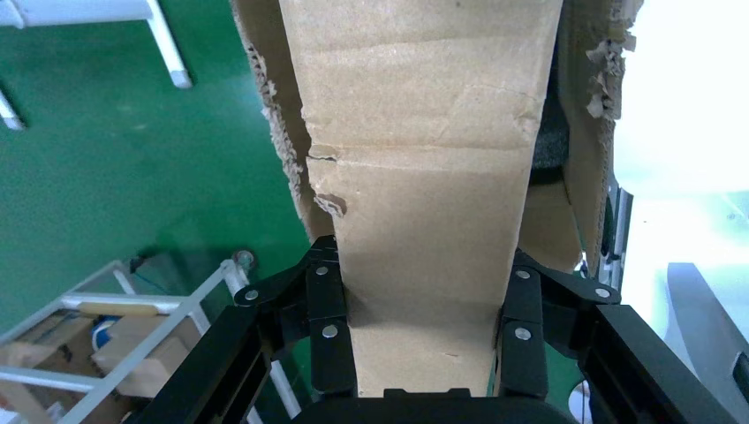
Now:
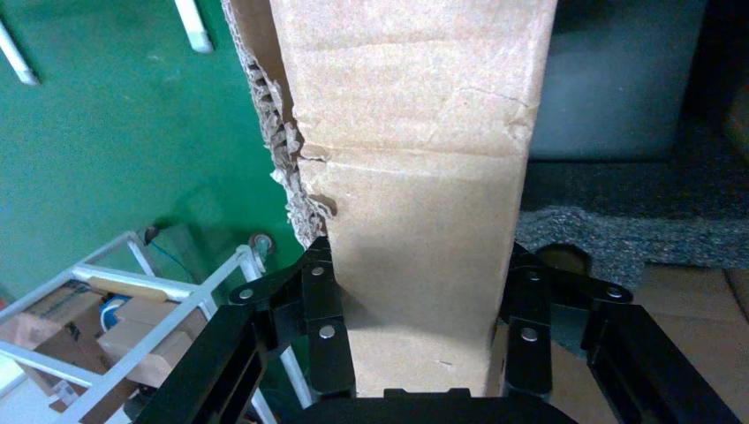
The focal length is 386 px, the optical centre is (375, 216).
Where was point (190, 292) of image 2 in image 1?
[179, 303]
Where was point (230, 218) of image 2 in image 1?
[212, 240]
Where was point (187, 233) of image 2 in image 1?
[170, 260]
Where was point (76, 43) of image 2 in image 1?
[64, 89]
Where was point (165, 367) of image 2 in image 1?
[161, 372]
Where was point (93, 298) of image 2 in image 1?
[84, 322]
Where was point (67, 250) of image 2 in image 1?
[47, 292]
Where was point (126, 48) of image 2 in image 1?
[112, 90]
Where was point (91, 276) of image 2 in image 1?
[80, 301]
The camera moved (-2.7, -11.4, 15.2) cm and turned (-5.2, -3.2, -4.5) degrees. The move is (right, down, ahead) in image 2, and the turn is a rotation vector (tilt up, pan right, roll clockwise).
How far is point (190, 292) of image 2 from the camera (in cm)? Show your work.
Match in image 1: (179, 303)
Lens distortion: small
With the camera's turn undone = (179, 303) rotated by (5.2, 3.2, 4.5) degrees = (203, 251)
Disparity in y = 251 − 292 = -41 px
Pixels from centre = 251 − 216 = 35 px
Depth = (focal length × move down − pixels from centre × move ahead) ÷ disparity = (386 × (-11.4) − 35 × 15.2) ÷ (-41) = (-4400.4 − 532) ÷ (-41) = -4932.4 ÷ (-41) = 120.3 cm
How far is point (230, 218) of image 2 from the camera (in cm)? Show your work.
Match in image 1: (212, 240)
Lens distortion: small
With the camera's turn undone = (212, 240) rotated by (5.2, 3.2, 4.5) degrees = (237, 193)
Disparity in y = 193 − 218 = -25 px
Pixels from centre = 193 − 216 = -23 px
Depth = (focal length × move down − pixels from centre × move ahead) ÷ disparity = (386 × (-11.4) − (-23) × 15.2) ÷ (-25) = (-4400.4 − (-349.6)) ÷ (-25) = -4050.8 ÷ (-25) = 162.0 cm
